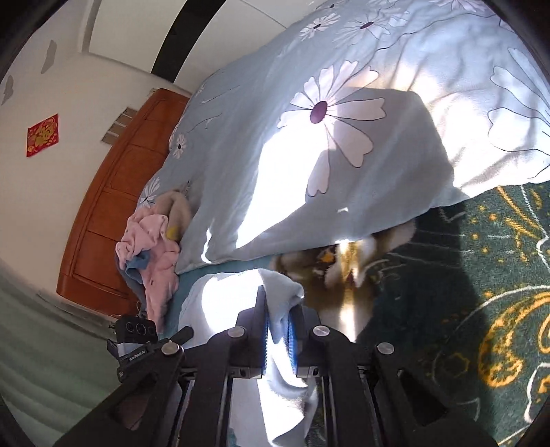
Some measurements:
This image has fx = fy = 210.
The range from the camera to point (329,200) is 18 centimeters.
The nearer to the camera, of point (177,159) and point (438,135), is point (438,135).
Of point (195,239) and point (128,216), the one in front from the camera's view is point (195,239).
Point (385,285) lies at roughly 13 centimeters from the camera.
